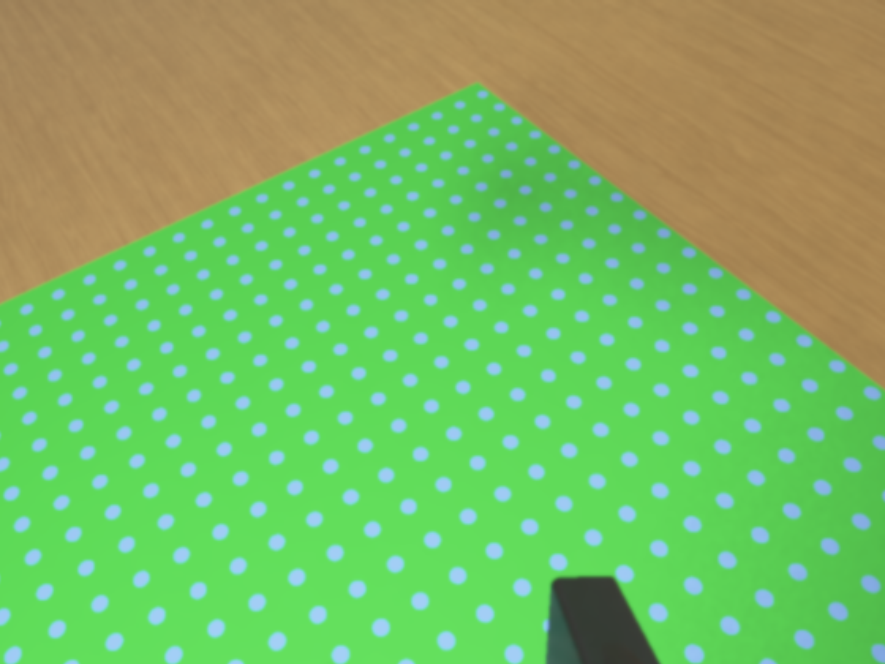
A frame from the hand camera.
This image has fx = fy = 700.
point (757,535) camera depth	0.35 metres
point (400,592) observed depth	0.35 metres
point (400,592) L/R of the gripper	right
